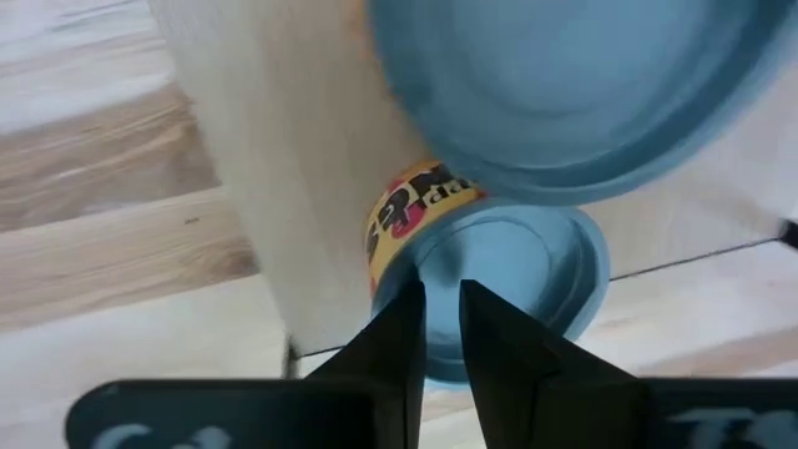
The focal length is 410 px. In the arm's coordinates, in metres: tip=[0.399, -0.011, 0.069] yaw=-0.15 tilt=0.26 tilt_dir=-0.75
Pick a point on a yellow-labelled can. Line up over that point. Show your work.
Yellow-labelled can: pixel (388, 230)
Where the gripper would land: (430, 279)
Gap right in the picture ~ -0.011 m
Gap up in the picture ~ 0.015 m
Picture right, in the arm's axes = (cos(yaw), sin(yaw)) = (cos(-0.15), sin(-0.15)) = (0.989, -0.149)
Picture up, in the arm's axes = (-sin(yaw), cos(yaw)) = (0.149, 0.989)
Move = gap right * picture right + gap up * picture up = -0.011 * (0.989, -0.149) + 0.015 * (0.149, 0.989) = (-0.009, 0.016) m
New position = tip + move = (0.399, -0.011) + (-0.009, 0.016) = (0.390, 0.005) m
Distance to move = sqrt((-0.009)**2 + 0.016**2) = 0.018 m
Lined up already (within 0.02 m)? 0.018 < 0.02, so yes
